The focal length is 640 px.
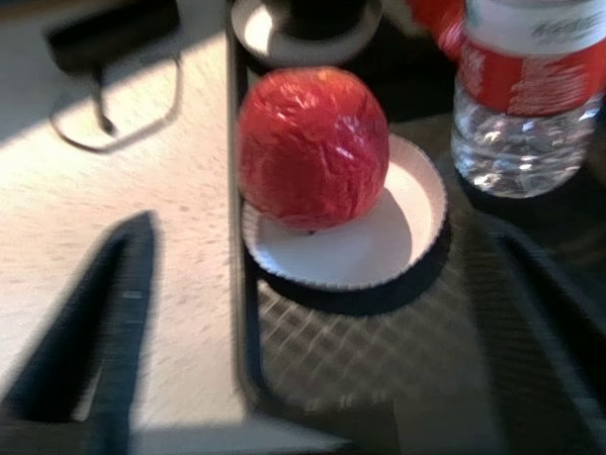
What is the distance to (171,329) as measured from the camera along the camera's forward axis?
33.6cm

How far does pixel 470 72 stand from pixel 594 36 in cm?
5.5

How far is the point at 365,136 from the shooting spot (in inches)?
11.83

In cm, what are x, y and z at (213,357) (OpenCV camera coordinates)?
(-4.7, 6.6, 32.6)

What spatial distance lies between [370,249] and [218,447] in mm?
124

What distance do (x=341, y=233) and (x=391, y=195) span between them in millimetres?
36

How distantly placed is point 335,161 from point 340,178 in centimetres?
1.0

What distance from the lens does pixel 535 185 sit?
0.346 metres

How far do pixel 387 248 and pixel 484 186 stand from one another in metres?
0.067

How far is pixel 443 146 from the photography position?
0.392m

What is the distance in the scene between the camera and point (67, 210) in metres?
0.400

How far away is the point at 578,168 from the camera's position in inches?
14.38

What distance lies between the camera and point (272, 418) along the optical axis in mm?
302

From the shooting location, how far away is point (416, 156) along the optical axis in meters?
0.355

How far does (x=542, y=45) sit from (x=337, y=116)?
0.290 feet

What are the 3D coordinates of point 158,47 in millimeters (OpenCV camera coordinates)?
(-112, -138, 490)

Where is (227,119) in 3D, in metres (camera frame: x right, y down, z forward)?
(-0.053, -0.073, 0.435)

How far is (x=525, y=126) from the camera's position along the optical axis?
12.24 inches
